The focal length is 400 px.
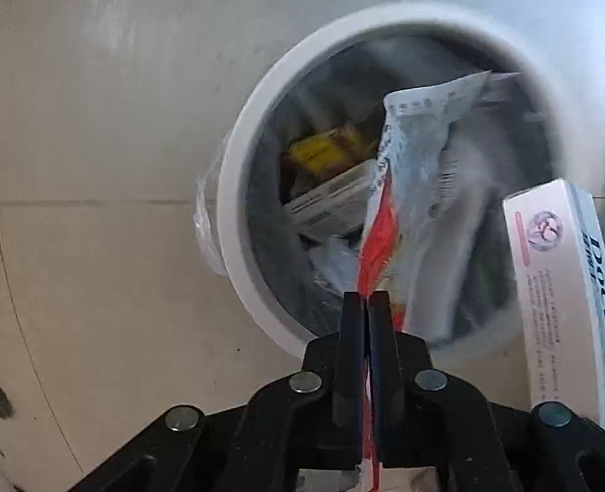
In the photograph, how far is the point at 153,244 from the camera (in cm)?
46.8

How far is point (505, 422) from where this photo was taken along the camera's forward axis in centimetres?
7.0

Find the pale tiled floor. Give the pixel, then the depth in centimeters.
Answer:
(133, 19), 38.5 centimeters

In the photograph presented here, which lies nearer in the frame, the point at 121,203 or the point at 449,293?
the point at 449,293

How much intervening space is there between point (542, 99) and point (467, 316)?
166 mm

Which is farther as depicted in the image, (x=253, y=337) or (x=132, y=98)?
(x=253, y=337)

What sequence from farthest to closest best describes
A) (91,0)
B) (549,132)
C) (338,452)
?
(91,0) → (549,132) → (338,452)

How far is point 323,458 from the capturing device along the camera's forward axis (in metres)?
0.073

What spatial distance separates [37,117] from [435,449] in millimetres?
551

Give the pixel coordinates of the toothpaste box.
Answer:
(565, 296)

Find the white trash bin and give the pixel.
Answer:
(236,174)

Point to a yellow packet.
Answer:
[323,151]

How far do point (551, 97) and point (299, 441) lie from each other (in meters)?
0.248

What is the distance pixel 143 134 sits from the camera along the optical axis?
0.428 meters

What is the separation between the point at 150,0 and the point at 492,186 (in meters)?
0.430

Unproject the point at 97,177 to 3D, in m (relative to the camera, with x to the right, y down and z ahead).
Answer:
(-0.261, -0.076, 0.440)

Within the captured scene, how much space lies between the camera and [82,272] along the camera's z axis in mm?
475

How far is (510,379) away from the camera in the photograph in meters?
0.561

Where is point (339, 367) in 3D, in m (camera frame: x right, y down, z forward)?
(0.008, 0.029, 0.091)

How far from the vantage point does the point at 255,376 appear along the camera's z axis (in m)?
0.531

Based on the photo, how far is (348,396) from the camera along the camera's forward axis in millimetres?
82
